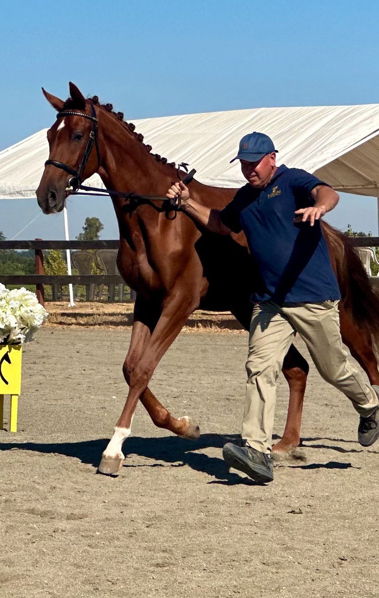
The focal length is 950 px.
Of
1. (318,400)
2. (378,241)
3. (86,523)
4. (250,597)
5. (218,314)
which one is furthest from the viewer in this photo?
(218,314)

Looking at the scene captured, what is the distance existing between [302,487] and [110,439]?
5.78ft

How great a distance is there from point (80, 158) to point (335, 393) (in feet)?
14.6

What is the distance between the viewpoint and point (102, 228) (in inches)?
1914

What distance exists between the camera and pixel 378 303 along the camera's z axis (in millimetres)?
6562

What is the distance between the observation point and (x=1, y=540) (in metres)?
4.36

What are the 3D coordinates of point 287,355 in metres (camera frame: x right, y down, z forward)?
(0.68, 0.39, 6.62)

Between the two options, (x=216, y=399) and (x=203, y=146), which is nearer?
(x=216, y=399)

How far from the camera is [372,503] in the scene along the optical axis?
513 centimetres

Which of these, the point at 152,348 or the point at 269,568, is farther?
the point at 152,348

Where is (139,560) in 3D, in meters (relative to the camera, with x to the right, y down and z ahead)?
(-0.22, 1.12, 4.11)

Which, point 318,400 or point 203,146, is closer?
point 318,400

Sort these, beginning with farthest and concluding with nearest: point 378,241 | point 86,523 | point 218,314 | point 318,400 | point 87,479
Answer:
point 218,314 > point 378,241 > point 318,400 > point 87,479 > point 86,523

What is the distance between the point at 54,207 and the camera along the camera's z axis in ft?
18.5

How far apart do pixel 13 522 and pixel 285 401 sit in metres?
4.23

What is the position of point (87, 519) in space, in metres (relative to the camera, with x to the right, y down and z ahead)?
(-0.51, 1.10, 4.75)

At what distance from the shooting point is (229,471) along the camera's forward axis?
585cm

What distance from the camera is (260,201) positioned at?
534 centimetres

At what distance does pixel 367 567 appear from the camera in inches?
159

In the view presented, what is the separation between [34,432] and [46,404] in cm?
131

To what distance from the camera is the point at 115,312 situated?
18257 millimetres

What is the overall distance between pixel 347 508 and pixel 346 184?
17.6 m

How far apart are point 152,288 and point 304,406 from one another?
2.96 m
